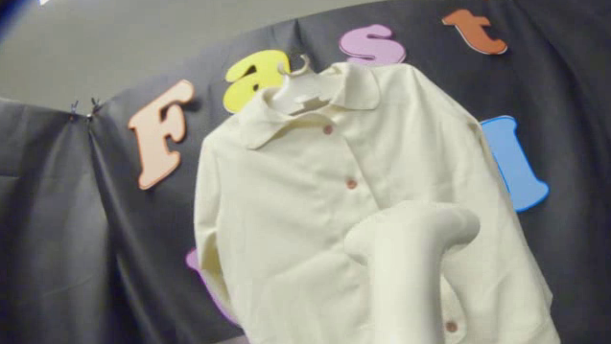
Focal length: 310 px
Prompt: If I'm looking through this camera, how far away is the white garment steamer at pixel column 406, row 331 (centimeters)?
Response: 10.5 centimeters.

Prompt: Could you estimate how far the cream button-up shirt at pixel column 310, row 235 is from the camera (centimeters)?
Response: 39.2 centimeters.

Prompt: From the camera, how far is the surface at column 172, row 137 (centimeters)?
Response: 89.2 centimeters.

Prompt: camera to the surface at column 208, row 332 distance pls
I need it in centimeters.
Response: 74.0 centimeters.

